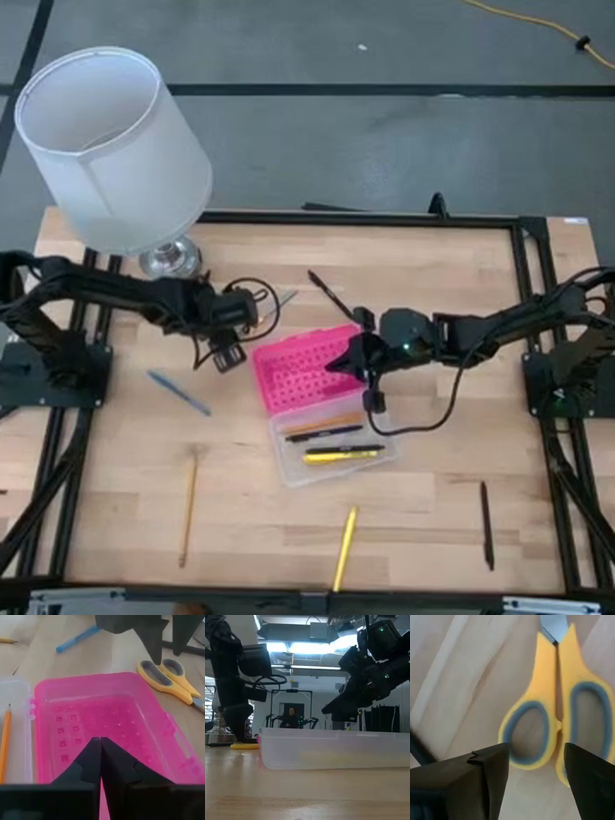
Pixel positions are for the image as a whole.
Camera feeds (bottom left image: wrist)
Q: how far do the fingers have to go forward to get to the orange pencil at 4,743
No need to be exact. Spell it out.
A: seven centimetres
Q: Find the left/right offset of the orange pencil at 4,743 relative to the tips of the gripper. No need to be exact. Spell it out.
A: left by nine centimetres
